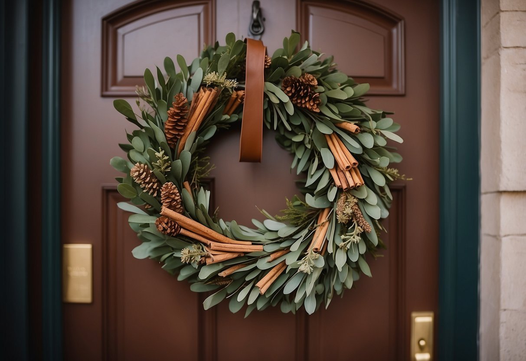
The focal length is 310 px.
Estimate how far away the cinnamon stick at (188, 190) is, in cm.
79.7
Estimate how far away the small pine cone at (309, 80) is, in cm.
78.1
